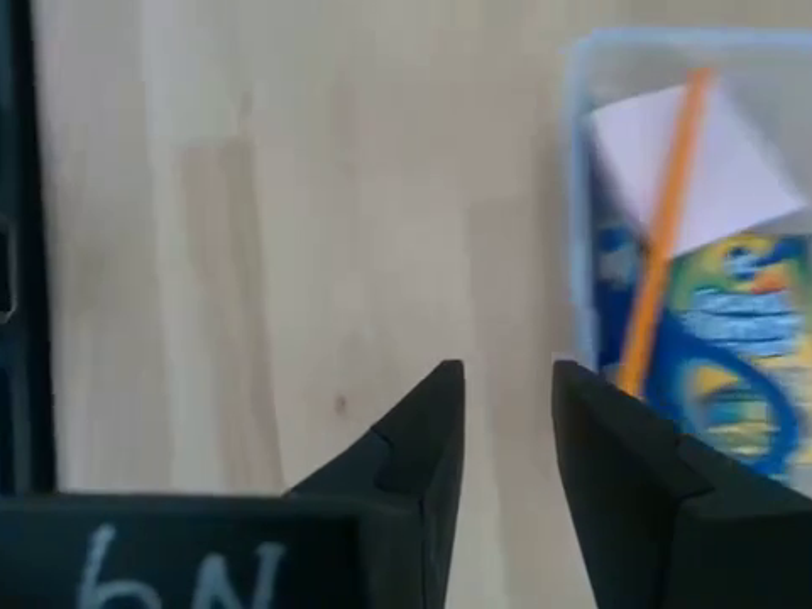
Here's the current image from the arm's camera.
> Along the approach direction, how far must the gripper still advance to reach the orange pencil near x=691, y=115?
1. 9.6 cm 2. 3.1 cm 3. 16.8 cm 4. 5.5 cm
3. 16.8 cm
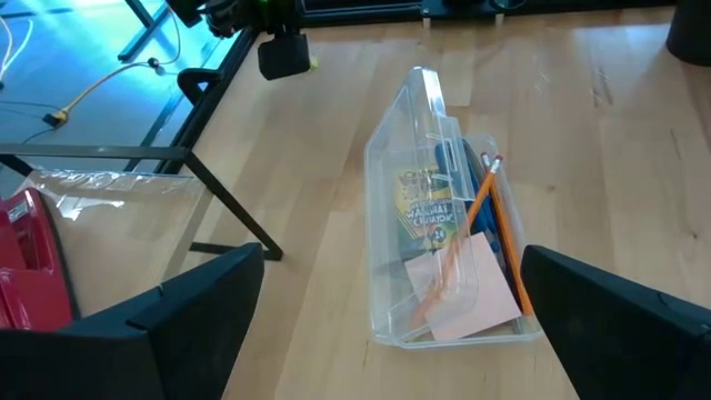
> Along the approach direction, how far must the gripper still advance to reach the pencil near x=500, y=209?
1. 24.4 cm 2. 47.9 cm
1. 24.4 cm
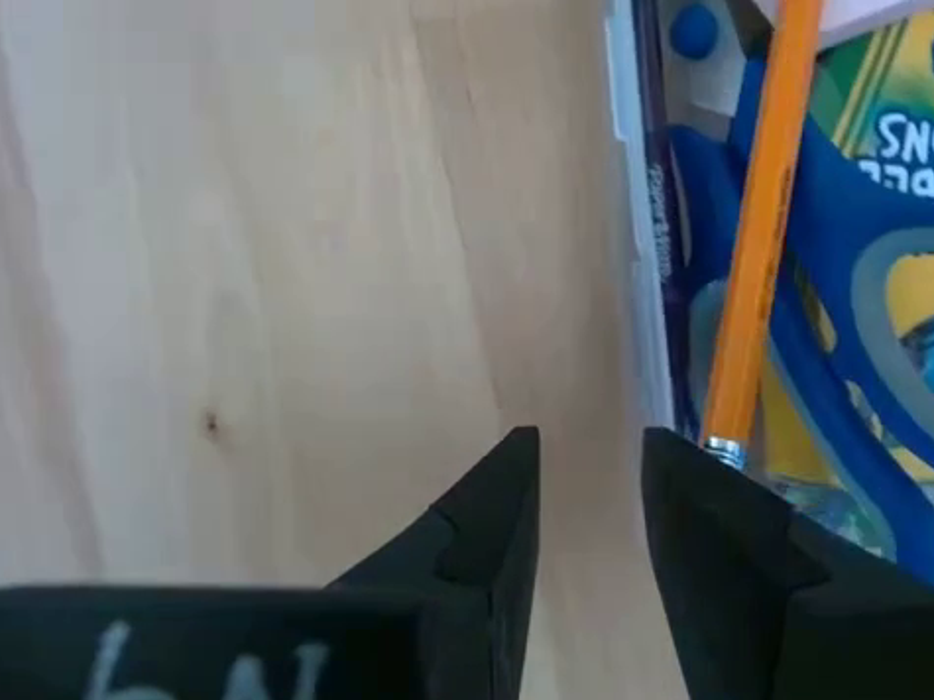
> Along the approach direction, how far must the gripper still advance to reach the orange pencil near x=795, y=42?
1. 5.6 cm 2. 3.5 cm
2. 3.5 cm
